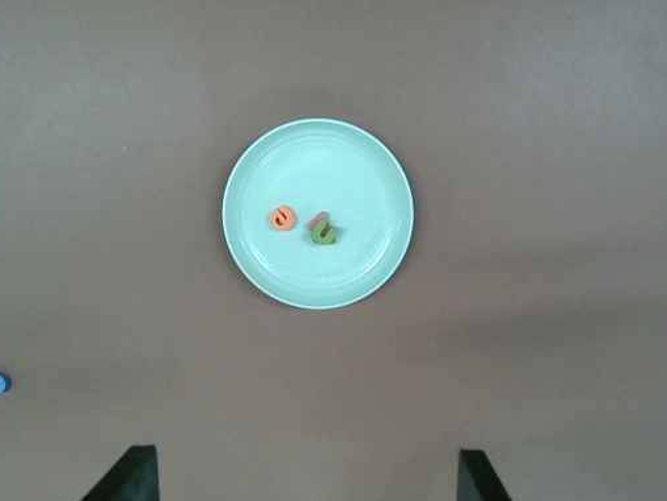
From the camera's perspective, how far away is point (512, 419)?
0.602 metres

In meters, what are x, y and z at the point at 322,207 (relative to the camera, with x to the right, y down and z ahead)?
(-0.012, -0.045, 0.551)

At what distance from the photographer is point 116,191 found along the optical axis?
55.0cm

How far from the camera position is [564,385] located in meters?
0.595

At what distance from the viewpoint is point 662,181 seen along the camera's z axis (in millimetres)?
556

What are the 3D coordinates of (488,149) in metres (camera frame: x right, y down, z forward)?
(0.166, -0.108, 0.547)

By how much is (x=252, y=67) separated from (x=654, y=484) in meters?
0.694

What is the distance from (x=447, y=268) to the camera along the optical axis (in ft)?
1.866

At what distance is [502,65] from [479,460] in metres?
0.490

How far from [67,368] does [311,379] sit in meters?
0.281

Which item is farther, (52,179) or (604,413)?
(604,413)

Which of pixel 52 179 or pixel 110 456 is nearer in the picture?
pixel 52 179

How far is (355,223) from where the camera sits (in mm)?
553

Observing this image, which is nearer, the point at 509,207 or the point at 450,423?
the point at 509,207

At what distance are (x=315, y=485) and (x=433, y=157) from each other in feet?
1.364

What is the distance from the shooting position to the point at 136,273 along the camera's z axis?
566mm

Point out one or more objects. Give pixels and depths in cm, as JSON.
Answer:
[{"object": "green plate", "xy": [356, 193], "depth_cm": 54.7}]

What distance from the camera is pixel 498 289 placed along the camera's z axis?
574mm
